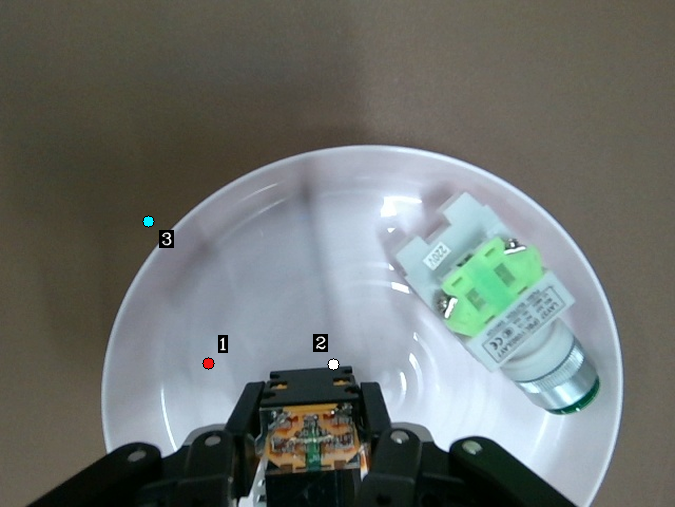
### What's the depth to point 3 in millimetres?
147 mm

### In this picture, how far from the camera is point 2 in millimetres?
156 mm

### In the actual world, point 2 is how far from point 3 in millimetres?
87 mm

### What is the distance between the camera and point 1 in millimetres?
152 mm

